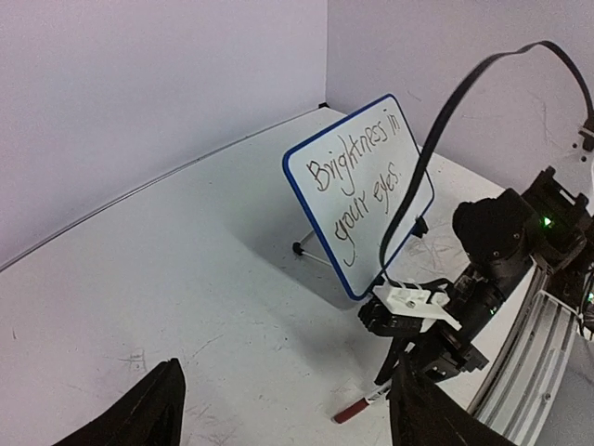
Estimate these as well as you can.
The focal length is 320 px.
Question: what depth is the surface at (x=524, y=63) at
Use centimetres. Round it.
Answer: 47

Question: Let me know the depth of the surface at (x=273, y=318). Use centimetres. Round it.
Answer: 41

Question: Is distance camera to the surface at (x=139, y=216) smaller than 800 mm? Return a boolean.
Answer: True

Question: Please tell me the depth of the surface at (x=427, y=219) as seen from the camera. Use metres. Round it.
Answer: 0.55

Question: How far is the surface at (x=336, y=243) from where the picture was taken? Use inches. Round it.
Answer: 15

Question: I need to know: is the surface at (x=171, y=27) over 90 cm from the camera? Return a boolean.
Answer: False

